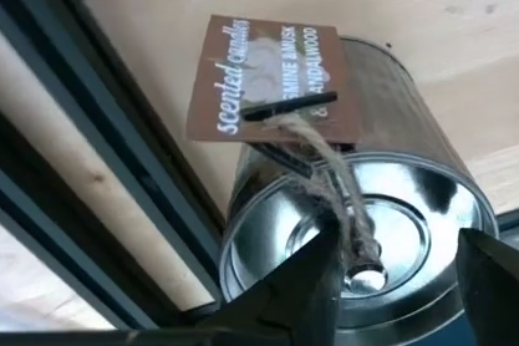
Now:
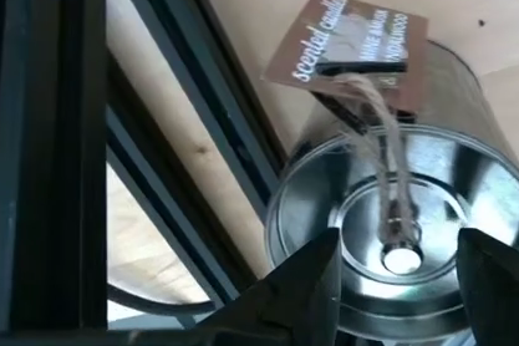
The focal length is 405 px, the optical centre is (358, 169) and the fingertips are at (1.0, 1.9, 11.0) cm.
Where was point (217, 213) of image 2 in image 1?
[121, 242]
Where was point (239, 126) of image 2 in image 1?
[141, 155]
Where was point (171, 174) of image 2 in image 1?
[57, 207]
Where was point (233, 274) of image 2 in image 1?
[145, 302]
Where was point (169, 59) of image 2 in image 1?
[50, 87]
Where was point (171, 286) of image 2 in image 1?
[71, 321]
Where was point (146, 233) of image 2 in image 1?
[32, 270]
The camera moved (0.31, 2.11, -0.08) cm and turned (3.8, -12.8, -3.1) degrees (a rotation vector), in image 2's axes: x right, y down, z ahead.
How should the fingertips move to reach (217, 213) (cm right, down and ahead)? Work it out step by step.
Match in image 1: (121, 242)
Lens distortion: small
With the camera's turn undone = (121, 242) rotated by (-3.8, 12.8, 3.1) degrees = (224, 252)
Shift in y = 252 - 213 = 39 px
Pixels from centre = 252 - 169 = 83 px
Depth = (focal length * move down - pixels from centre * move ahead) / shift = (405 * 2.11 - 83 * (-0.08)) / 39 = (854.55 - (-6.64)) / 39 = 861.19 / 39 = 22.1 cm
Right of the camera = (x - centre x) * depth / focal length = (217 - 358) * 22.1 / 405 = -7.7 cm
Down from the camera = (y - centre y) * depth / focal length = (213 - 169) * 22.1 / 405 = 2.4 cm
Offset = (right, down, depth) - fingertips = (-7.7, 2.4, 22.1) - (1.0, 1.9, 11.0) = (-8.7, 0.5, 11.1) cm
Between the fingers? no
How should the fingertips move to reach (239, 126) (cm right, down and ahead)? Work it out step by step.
Match in image 1: (141, 155)
Lens distortion: small
With the camera's turn undone = (141, 155) rotated by (-3.8, 12.8, 3.1) degrees = (247, 174)
Shift in y = 174 - 126 = 48 px
Pixels from centre = 174 - 169 = 5 px
Depth = (focal length * move down - pixels from centre * move ahead) / shift = (405 * 2.11 - 5 * (-0.08)) / 48 = (854.55 - (-0.4)) / 48 = 854.95 / 48 = 17.8 cm
Right of the camera = (x - centre x) * depth / focal length = (239 - 358) * 17.8 / 405 = -5.2 cm
Down from the camera = (y - centre y) * depth / focal length = (126 - 169) * 17.8 / 405 = -1.9 cm
Offset = (right, down, depth) - fingertips = (-5.2, -1.9, 17.8) - (1.0, 1.9, 11.0) = (-6.2, -3.8, 6.8) cm
Between the fingers? no
